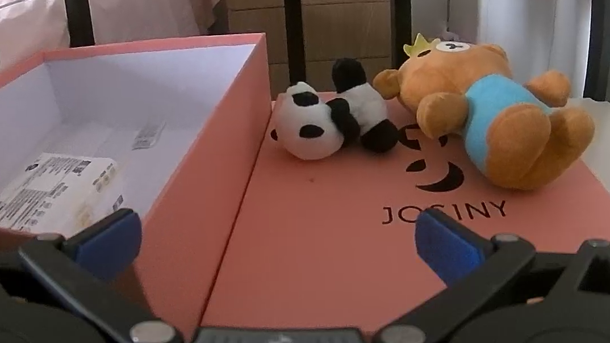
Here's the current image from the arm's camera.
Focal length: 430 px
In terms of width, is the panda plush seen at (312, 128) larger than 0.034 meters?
Yes
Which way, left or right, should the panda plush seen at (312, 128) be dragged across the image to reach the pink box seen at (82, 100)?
left
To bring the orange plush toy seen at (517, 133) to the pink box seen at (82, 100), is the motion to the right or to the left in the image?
left
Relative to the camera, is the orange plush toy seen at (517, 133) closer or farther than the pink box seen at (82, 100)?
closer
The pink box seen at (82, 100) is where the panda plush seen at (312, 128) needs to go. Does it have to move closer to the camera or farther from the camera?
farther
